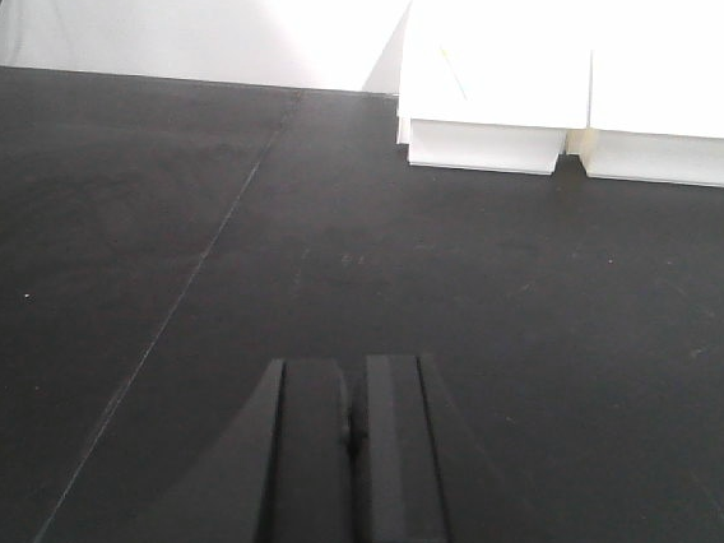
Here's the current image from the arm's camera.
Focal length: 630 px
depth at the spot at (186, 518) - 0.072 m
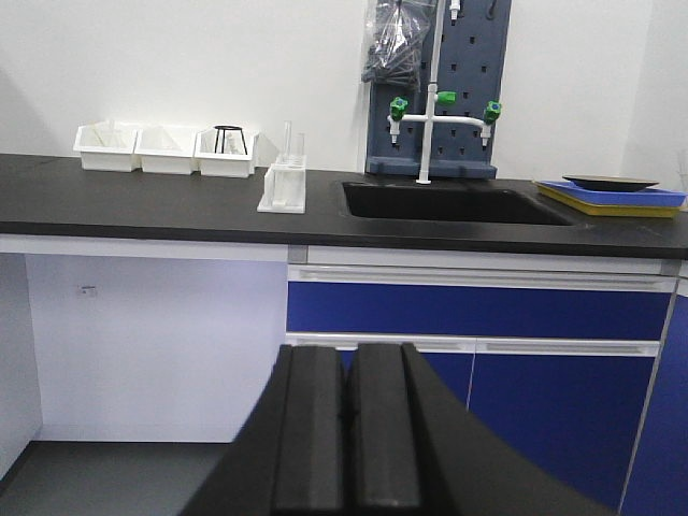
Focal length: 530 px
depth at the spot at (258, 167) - 1.665 m
